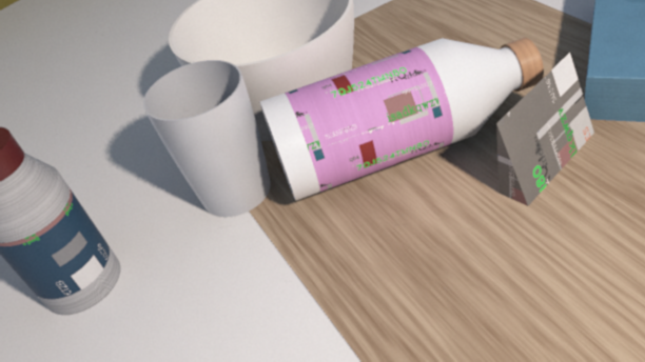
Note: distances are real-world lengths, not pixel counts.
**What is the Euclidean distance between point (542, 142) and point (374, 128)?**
9.1 cm.

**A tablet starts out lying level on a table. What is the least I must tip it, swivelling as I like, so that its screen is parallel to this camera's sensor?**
48°.

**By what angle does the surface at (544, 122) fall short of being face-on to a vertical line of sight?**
70°.

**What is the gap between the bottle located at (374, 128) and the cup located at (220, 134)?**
0.5 cm.

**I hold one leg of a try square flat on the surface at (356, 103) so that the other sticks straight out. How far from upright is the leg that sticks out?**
33°.

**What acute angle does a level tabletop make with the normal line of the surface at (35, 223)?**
0°.

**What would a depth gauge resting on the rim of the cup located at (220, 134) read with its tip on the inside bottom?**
7.6 cm.

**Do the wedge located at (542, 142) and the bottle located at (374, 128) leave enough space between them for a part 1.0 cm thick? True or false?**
True.

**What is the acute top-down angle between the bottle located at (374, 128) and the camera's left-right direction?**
17°.

